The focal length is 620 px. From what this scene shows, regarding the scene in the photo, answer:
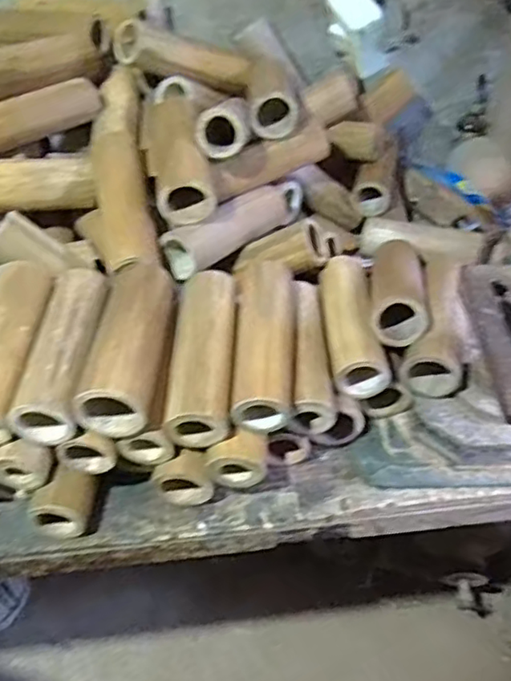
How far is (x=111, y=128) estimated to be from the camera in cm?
74.3

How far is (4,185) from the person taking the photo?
26.14 inches

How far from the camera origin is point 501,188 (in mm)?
880

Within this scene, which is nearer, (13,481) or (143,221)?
(13,481)

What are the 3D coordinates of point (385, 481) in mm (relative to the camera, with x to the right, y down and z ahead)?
(128, 139, 606)

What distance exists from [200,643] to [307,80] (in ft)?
2.971

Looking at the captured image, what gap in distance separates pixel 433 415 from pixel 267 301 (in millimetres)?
202

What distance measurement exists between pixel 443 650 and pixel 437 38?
3.172ft

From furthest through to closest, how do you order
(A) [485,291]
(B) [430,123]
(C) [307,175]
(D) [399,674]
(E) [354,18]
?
(B) [430,123] → (D) [399,674] → (C) [307,175] → (A) [485,291] → (E) [354,18]

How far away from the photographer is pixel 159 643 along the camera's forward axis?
1020 millimetres

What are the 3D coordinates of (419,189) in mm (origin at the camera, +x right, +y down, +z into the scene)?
(252, -230, 951)

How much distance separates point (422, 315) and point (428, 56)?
57.5 centimetres

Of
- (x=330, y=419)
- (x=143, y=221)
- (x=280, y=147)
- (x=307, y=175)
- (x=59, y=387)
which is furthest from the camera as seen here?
(x=307, y=175)

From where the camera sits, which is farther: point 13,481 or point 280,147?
point 280,147

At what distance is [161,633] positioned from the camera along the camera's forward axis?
1.051 metres

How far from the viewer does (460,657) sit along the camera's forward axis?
990 millimetres

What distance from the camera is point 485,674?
3.192ft

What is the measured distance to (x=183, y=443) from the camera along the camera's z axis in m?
0.554

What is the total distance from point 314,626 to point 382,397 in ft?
1.792

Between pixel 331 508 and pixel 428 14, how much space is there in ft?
2.412

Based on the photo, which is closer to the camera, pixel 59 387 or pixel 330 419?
pixel 59 387

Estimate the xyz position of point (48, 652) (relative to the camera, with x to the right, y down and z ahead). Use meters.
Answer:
(-0.339, 0.512, 1.014)

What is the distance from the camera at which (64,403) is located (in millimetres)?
515
